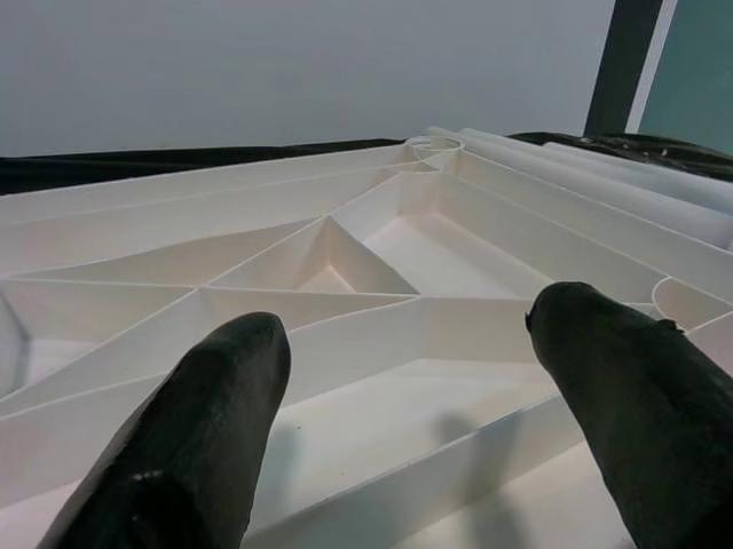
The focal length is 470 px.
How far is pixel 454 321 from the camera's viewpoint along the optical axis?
0.20 m

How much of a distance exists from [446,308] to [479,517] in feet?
0.27

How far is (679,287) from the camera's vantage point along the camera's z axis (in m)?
0.20

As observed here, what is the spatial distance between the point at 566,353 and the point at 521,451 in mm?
74

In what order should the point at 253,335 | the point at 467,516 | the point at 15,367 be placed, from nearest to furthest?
the point at 253,335
the point at 467,516
the point at 15,367

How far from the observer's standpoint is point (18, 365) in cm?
18.7

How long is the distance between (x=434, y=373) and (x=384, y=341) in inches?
1.04

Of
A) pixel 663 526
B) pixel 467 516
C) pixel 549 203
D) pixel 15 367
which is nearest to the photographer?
pixel 663 526

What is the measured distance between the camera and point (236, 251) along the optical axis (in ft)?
0.82

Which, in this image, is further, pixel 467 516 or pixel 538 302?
pixel 467 516

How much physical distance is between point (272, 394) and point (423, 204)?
0.27m

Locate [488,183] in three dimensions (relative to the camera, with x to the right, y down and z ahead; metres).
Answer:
(0.087, -0.068, 0.349)

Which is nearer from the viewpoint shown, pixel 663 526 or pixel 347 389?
pixel 663 526

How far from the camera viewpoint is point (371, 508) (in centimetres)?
12.5

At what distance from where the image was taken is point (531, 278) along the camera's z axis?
261 mm

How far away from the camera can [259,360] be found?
8.4 cm

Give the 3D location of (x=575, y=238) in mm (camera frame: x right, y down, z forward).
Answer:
(107, -19, 246)

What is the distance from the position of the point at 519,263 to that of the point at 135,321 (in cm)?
20.5

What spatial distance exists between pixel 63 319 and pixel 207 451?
182mm

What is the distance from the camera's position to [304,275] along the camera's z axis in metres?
0.26

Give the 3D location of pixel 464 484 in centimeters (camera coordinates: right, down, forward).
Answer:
(2.9, 6.5, 14.4)

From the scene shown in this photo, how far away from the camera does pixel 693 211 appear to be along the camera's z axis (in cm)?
24.5

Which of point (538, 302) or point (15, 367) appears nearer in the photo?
point (538, 302)
